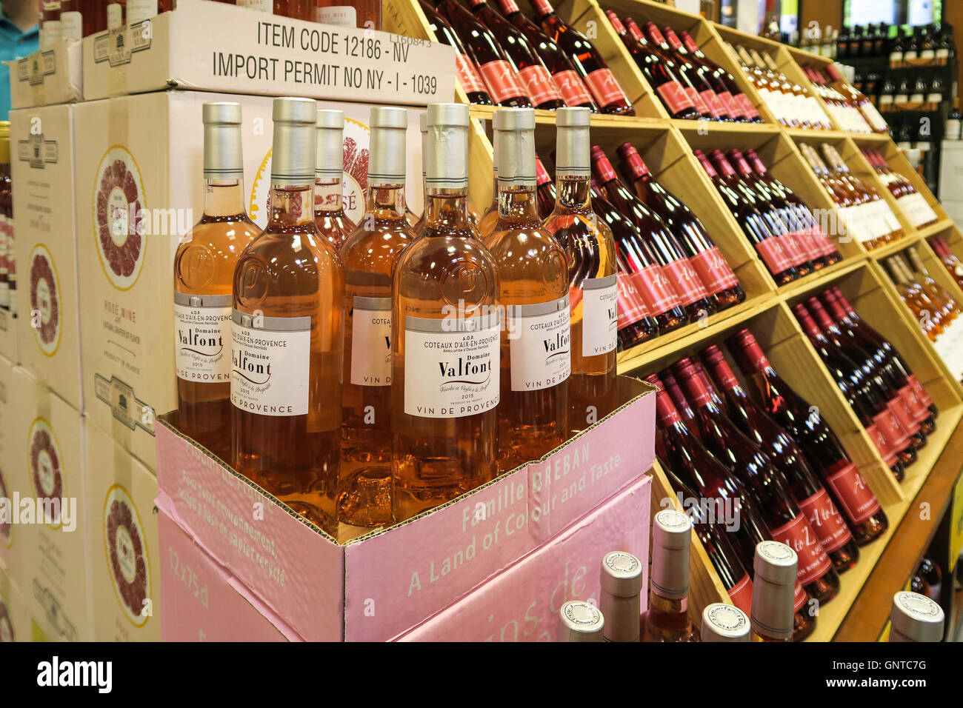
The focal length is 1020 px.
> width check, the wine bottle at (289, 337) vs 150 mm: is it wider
No.
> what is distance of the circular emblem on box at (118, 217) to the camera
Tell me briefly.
The depth is 899 mm.
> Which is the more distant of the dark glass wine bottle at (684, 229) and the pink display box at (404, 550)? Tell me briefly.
The farther one is the dark glass wine bottle.
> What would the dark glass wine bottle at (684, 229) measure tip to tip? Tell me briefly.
Around 282 mm, longest side.
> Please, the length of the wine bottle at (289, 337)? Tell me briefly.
It comes to about 292 mm.
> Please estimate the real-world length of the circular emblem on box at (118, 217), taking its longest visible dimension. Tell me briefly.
Around 125 mm long.
